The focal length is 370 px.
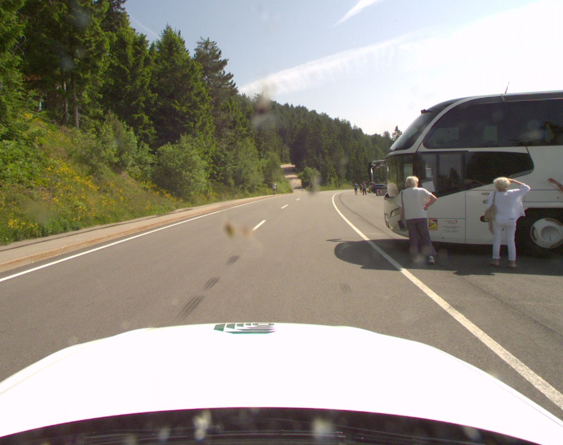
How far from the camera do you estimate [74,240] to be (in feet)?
30.3

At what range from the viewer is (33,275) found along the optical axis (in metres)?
6.18

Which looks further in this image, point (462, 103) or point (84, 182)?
point (84, 182)

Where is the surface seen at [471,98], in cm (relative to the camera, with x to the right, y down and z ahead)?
(398, -263, 817)

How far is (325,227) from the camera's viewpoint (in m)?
13.3

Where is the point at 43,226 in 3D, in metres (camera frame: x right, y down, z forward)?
(-7.35, 0.13, 10.68)

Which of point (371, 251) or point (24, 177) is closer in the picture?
point (371, 251)

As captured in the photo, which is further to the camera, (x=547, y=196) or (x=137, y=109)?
(x=137, y=109)

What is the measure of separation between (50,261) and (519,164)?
32.4ft

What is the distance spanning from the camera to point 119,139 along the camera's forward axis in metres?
21.9

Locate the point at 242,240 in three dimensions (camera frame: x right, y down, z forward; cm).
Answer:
(-112, 47, 1006)

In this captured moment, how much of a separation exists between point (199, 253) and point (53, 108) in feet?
94.1

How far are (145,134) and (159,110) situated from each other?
13.6 feet

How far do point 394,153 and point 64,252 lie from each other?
7894 millimetres

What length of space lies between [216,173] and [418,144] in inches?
1408

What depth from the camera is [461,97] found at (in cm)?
820

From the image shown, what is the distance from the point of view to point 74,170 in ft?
54.5

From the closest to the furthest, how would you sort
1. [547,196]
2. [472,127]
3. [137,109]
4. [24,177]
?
[547,196] → [472,127] → [24,177] → [137,109]

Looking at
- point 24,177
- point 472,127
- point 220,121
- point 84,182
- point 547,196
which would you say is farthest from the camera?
point 220,121

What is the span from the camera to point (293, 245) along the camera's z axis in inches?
367

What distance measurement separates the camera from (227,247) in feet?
29.8

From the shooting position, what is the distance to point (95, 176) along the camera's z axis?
17944 millimetres

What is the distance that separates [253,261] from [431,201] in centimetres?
357
